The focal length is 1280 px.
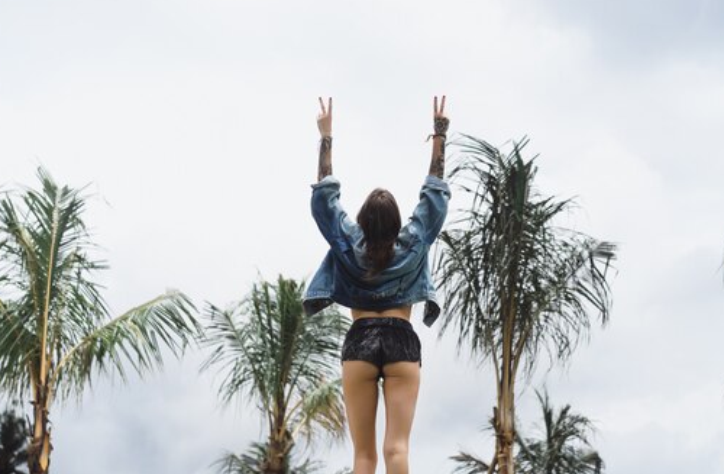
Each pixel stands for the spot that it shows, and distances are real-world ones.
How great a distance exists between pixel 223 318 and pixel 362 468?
46.8ft

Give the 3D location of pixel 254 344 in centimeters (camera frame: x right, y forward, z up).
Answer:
(-158, 1883, -157)

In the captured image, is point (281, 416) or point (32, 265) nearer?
point (32, 265)

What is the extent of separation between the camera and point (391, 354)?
519 centimetres

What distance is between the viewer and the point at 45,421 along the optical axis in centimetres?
1416

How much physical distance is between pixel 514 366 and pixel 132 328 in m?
4.51

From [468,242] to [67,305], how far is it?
191 inches

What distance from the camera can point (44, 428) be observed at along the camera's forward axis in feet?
46.3

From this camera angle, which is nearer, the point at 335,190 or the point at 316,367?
the point at 335,190

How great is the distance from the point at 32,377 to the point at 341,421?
5542 millimetres

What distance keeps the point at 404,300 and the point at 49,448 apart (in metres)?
9.61

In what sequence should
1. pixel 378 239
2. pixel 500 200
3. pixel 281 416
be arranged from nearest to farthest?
1. pixel 378 239
2. pixel 500 200
3. pixel 281 416

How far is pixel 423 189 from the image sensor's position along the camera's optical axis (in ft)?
18.5

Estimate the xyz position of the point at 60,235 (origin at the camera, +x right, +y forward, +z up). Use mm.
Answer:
(-3521, 15012, 17)

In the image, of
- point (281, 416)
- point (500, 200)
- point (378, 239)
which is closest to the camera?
point (378, 239)

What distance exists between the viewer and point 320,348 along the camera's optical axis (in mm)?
18682

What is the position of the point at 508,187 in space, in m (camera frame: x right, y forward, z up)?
(1.48, 12.86, 0.50)

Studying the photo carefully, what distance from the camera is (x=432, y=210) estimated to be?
5.57 m

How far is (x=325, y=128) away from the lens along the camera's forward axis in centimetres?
577

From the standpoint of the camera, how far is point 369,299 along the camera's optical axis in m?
5.32

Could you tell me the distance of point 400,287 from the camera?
533cm

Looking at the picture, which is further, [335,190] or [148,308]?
[148,308]

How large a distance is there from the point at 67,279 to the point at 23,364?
110cm
